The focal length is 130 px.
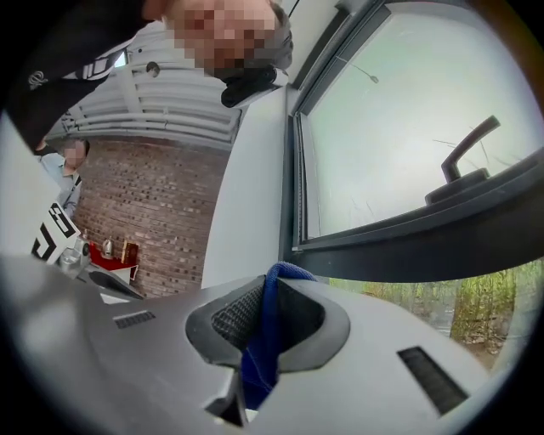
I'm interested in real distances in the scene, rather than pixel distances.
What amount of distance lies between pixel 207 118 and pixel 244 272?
2053 millimetres

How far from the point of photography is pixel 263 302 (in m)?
0.095

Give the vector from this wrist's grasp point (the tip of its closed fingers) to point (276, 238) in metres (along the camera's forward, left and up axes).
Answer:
(0.378, -0.016, -0.031)

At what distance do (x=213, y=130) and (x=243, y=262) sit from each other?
6.345 feet

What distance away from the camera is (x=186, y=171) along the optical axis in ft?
5.127

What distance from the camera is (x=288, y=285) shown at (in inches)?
3.40

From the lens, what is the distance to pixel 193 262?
1.364 meters

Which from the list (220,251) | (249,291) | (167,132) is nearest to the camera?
(249,291)

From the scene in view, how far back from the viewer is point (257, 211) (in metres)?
0.502

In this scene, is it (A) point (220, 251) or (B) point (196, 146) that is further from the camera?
(B) point (196, 146)

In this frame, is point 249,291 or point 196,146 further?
point 196,146

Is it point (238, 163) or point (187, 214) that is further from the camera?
point (187, 214)

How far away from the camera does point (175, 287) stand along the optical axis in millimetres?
1237

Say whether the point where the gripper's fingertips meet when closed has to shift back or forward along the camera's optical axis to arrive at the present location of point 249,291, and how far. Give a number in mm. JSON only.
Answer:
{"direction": "back", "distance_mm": 25}

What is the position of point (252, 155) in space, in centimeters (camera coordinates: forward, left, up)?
(57.4, 10.2, 29.4)

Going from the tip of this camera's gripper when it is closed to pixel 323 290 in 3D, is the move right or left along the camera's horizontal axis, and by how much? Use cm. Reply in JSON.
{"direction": "right", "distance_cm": 3.9}

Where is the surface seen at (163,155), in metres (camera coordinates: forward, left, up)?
(1.510, 1.714, 0.953)

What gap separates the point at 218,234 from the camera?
442 mm

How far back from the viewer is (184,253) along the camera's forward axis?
1.354 metres

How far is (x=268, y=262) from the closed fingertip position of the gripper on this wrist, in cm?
36.2

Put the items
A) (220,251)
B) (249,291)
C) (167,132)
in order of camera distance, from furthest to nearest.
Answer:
(167,132) > (220,251) > (249,291)

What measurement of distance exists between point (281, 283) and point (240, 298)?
3.6 centimetres

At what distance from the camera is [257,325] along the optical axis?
8.9cm

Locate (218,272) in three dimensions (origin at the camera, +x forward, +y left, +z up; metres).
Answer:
(0.405, 0.196, -0.195)

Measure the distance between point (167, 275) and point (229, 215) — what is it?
1577mm

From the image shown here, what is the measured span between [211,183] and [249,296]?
1836 mm

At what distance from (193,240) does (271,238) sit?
4.509 feet
